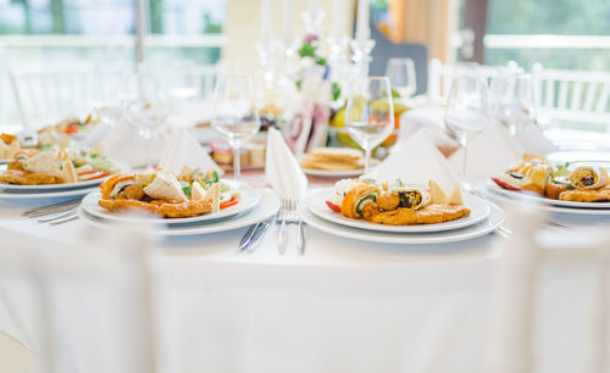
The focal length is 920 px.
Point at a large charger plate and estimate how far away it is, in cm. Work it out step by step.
Position in the image: (206, 226)
Opposite edges: (84, 221), (275, 213)
Size in pixels = √((275 - 84)² + (221 - 213)²) = 191 px
Physical size ≈ 29.8 cm
Depth = focal length · physical size / size in pixels = 920 · 29.8 / 191 = 143.5 cm
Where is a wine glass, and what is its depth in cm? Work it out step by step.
Position in the image: (466, 111)
Opposite edges: (465, 188), (469, 73)
Size in pixels = √((469 - 465)² + (188 - 73)²) = 115 px
Physical size ≈ 21.1 cm
Depth = focal length · physical size / size in pixels = 920 · 21.1 / 115 = 168.8 cm
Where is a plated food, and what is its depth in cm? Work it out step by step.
Position in the image: (168, 193)
Opposite edges: (101, 193), (239, 195)
Size in pixels = √((239 - 101)² + (195 - 193)²) = 138 px
Physical size ≈ 21.3 cm
Depth = focal length · physical size / size in pixels = 920 · 21.3 / 138 = 142.0 cm
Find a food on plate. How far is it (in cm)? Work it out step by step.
Position in the image: (395, 202)
Opposite edges: (328, 198), (469, 210)
Size in pixels = √((469 - 328)² + (210 - 198)²) = 142 px
Physical size ≈ 21.1 cm
Depth = focal length · physical size / size in pixels = 920 · 21.1 / 142 = 136.7 cm
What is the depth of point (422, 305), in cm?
136.6
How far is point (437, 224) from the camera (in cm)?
134.9
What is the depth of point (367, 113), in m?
1.639
